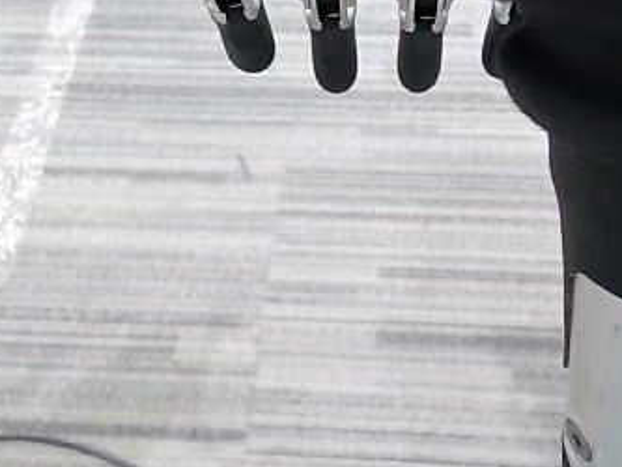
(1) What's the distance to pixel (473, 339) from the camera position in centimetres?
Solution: 53.3 cm
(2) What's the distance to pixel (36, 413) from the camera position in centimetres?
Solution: 57.6 cm
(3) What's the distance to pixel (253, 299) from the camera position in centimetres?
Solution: 58.6 cm
